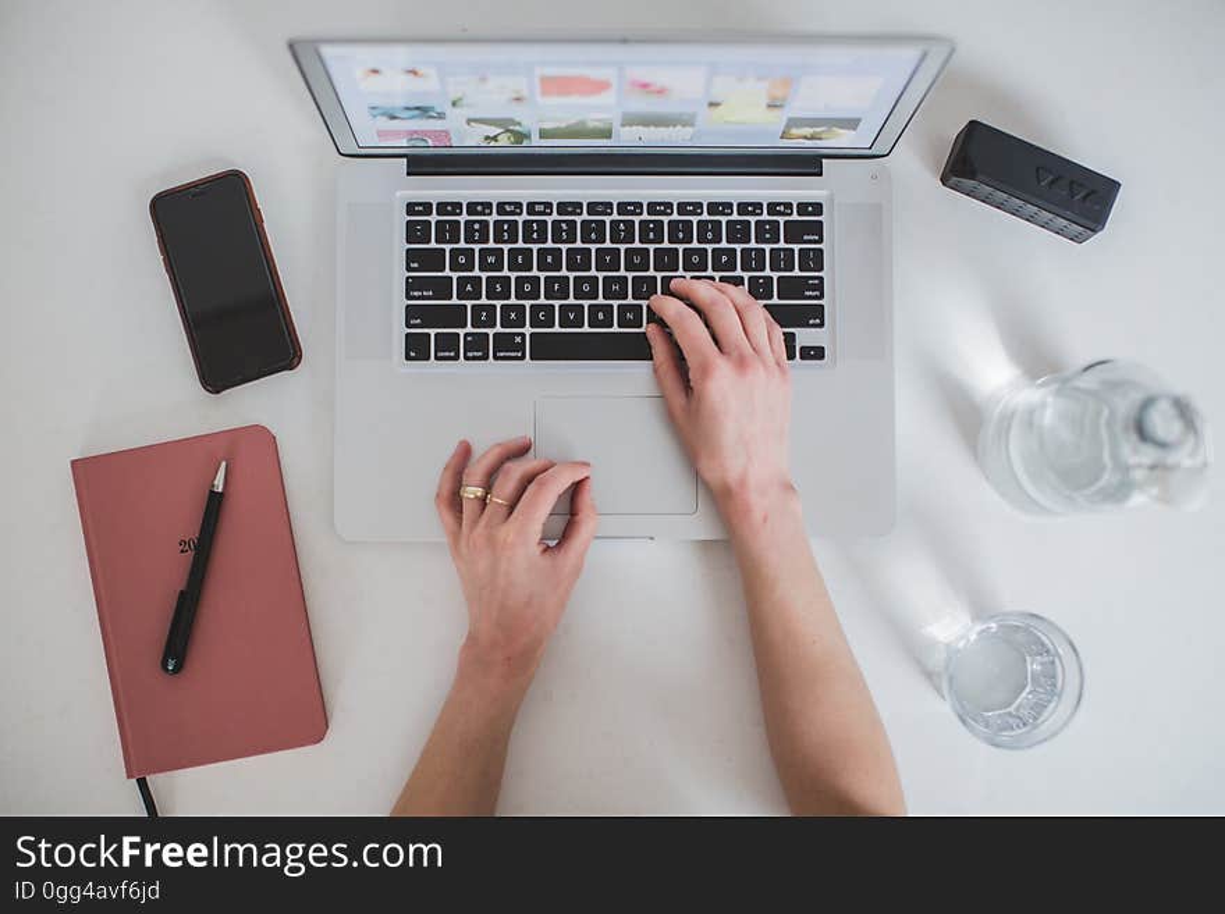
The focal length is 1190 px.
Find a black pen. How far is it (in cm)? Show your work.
Location: (192, 580)
Opposite edges: (170, 672), (223, 461)
Span in pixels = √((223 − 170)² + (672 − 461)²) = 218 px
Physical span ≈ 14.2 cm
Distance = focal length × physical span / span in pixels = 1190 × 14.2 / 218 = 77.5 cm
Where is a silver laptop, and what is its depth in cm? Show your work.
Location: (581, 249)
Opposite edges: (341, 294), (887, 221)
Span in pixels = √((887 − 341)² + (294 − 221)²) = 551 px
Physical span ≈ 35.8 cm
Distance = focal length × physical span / span in pixels = 1190 × 35.8 / 551 = 77.3 cm
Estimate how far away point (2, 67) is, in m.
0.805
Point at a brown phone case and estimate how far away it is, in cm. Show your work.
Location: (266, 258)
Opposite edges: (199, 180), (258, 377)
Span in pixels = √((258 − 199)² + (377 − 180)²) = 206 px
Physical span ≈ 13.7 cm
Distance = focal length × physical span / span in pixels = 1190 × 13.7 / 206 = 79.1 cm
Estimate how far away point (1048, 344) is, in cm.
80.2
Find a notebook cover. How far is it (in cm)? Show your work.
Location: (231, 615)
Opposite edges: (170, 443), (231, 757)
Span in pixels = √((231 − 170)² + (757 − 443)²) = 320 px
Physical span ≈ 21.1 cm
Distance = focal length × physical span / span in pixels = 1190 × 21.1 / 320 = 78.5 cm
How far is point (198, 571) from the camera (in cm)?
77.8
